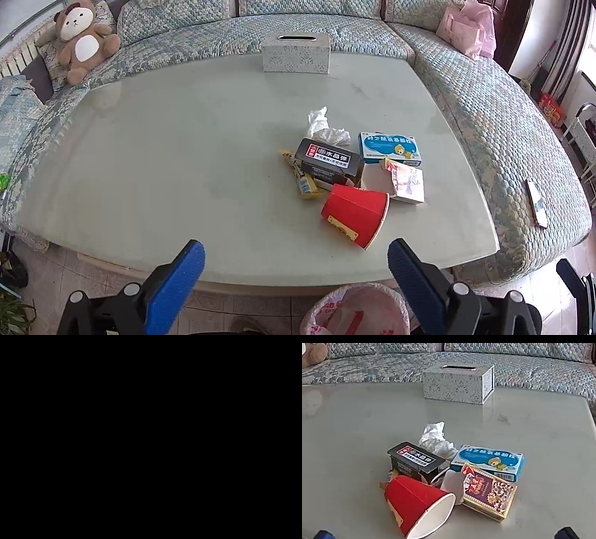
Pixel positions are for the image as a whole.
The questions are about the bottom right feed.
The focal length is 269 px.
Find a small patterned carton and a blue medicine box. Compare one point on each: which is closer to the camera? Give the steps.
Small patterned carton: pixel (490, 494), depth ≈ 37.6 cm
Blue medicine box: pixel (488, 459), depth ≈ 42.8 cm
Comparison: 37.6 < 42.8
Answer: small patterned carton
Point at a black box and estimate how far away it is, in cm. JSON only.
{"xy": [412, 459], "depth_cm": 43.6}
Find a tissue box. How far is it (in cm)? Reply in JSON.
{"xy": [458, 383], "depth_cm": 71.3}
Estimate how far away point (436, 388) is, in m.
0.748
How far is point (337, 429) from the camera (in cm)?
66.4
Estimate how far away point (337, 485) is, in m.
0.470
